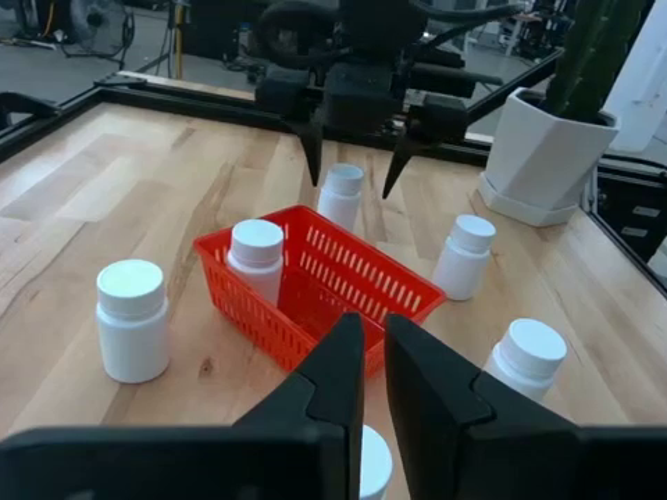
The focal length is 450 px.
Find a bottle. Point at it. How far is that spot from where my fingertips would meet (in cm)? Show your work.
Where the fingertips would meet: at (376, 332), depth ≈ 11.0 cm
Bottle: at (131, 306), depth ≈ 24.6 cm
Ahead = object depth - fingertip depth = 24.6 - 11.0 = 13.6 cm
Right of the fingertips ≈ -12.1 cm
Down from the fingertips ≈ 1.0 cm
Straight-line distance = √(ahead² + right² + down²) = √(13.6² + (-12.1)² + 1.0²) = 18.2 cm
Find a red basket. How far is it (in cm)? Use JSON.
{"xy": [341, 278], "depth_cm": 37.6}
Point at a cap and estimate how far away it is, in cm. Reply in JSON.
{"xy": [532, 345], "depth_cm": 26.9}
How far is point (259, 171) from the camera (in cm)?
56.8
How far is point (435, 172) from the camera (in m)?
0.667
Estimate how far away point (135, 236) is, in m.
0.407
